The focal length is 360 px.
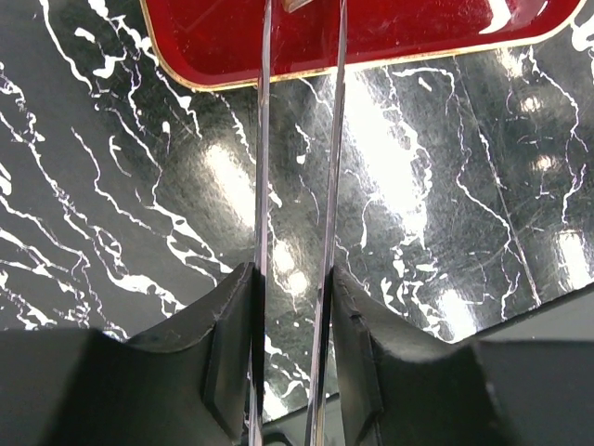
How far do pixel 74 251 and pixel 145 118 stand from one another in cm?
11.5

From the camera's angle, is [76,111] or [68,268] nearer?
[76,111]

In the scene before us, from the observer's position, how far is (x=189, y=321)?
0.280ft

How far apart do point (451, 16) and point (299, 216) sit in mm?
155

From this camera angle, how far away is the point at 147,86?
0.23m

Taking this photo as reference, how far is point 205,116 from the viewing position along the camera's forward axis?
232 mm

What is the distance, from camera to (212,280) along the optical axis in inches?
10.86

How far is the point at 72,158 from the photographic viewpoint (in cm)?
24.1

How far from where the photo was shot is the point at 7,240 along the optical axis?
0.857 feet

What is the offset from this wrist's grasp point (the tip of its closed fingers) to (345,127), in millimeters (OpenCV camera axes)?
(33, -84, 87)

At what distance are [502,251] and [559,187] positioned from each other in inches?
2.30

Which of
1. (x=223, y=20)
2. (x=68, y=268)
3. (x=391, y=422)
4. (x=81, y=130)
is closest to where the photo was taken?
(x=391, y=422)

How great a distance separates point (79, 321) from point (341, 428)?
0.25 meters

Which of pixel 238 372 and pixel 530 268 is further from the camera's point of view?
pixel 530 268

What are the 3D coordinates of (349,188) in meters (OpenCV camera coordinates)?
(0.035, -0.026, 0.251)

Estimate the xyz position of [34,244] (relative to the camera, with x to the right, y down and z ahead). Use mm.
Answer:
(-194, 14, 263)

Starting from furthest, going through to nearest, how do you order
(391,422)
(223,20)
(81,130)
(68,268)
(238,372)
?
(68,268) → (81,130) → (223,20) → (238,372) → (391,422)

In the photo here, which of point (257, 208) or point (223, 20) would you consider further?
point (257, 208)

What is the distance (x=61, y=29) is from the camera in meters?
0.21

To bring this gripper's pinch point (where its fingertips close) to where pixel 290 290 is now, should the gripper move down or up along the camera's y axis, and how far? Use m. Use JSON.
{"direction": "down", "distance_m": 0.030}

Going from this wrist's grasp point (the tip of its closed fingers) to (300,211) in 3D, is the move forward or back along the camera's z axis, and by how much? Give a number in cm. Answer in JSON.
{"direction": "forward", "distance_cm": 10.8}

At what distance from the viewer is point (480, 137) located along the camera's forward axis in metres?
0.24

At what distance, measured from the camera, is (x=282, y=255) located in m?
0.27

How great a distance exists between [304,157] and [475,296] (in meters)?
0.17

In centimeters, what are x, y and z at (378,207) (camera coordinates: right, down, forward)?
(5.7, -1.3, 25.7)

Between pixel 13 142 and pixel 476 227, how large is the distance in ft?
1.06

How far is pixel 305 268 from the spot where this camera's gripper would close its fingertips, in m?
0.12
